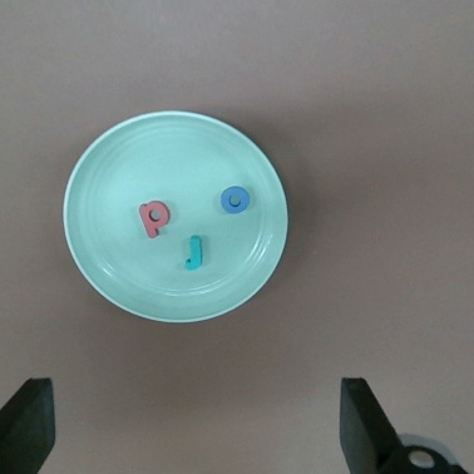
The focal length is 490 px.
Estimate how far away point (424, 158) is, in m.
0.44
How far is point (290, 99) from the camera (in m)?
0.42
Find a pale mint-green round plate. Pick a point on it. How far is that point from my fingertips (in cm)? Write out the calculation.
Where the fingertips would meet: at (199, 388), depth ≈ 16.4 cm
Pale mint-green round plate: at (173, 158), depth ≈ 43.1 cm
Forward = object depth − fingertip depth = 43.1 − 16.4 = 26.7 cm
Right of the fingertips ≈ -3.9 cm
Down from the fingertips ≈ -10.3 cm
Total distance = √(forward² + right² + down²) = √(26.7² + (-3.9)² + (-10.3)²) = 28.9 cm
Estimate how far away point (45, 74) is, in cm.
41.1
